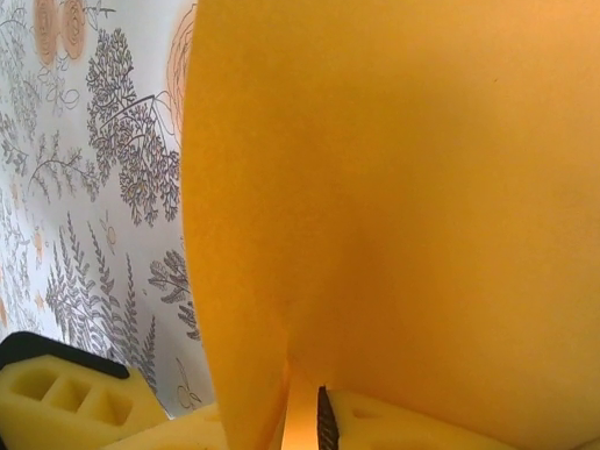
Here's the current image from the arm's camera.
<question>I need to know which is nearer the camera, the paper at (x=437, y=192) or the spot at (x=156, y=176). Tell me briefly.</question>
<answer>I'd say the paper at (x=437, y=192).</answer>
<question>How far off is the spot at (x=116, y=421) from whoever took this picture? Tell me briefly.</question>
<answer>13.3 cm or so.</answer>
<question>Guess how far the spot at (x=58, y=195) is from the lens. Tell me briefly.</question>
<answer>It's 23.5 cm away.</answer>
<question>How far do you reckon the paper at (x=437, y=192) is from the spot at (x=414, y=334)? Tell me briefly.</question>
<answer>Just about 2.5 cm.</answer>
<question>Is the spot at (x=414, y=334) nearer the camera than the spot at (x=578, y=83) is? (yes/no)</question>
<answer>no</answer>
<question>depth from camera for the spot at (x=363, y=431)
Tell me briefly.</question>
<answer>I'd estimate 7.1 cm.</answer>
